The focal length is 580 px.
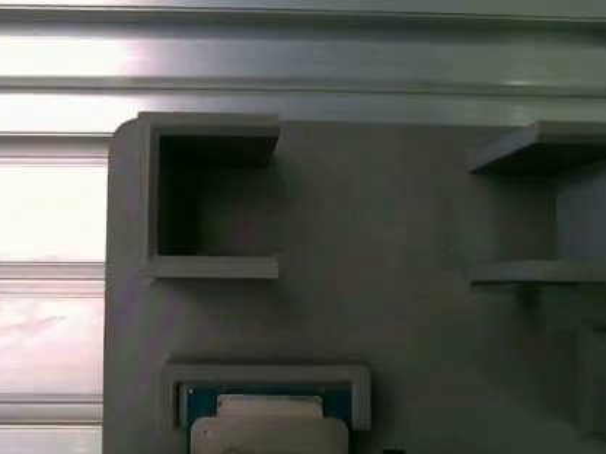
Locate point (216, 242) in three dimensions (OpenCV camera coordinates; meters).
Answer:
(-0.026, 0.005, 0.169)

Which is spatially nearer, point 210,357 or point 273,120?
point 273,120

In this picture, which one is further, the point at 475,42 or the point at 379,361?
the point at 475,42

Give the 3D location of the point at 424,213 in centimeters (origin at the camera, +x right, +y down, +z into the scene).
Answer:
(3.6, -0.4, 17.9)

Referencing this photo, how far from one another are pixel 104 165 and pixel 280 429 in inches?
3.72

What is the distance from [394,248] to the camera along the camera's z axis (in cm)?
17.7

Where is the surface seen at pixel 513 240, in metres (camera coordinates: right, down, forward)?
(0.063, 0.004, 0.182)

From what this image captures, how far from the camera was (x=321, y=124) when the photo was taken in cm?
17.7

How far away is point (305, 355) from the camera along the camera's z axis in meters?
0.170

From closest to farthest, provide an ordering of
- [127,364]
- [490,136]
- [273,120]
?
[273,120], [127,364], [490,136]

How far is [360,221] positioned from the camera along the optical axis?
0.577 feet

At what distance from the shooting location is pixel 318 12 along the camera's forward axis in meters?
0.187

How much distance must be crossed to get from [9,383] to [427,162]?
14.3 centimetres

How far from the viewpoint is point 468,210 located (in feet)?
0.593

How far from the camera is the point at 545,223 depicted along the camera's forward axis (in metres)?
0.184

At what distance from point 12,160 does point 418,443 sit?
5.92 inches

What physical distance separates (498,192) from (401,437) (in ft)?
0.259

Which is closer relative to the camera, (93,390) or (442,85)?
(93,390)

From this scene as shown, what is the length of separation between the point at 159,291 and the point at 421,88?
104 millimetres

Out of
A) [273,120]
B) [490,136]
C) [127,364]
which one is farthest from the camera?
[490,136]

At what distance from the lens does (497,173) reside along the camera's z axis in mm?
181

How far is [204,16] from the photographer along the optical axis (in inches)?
7.19

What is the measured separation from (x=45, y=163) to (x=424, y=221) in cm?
11.7
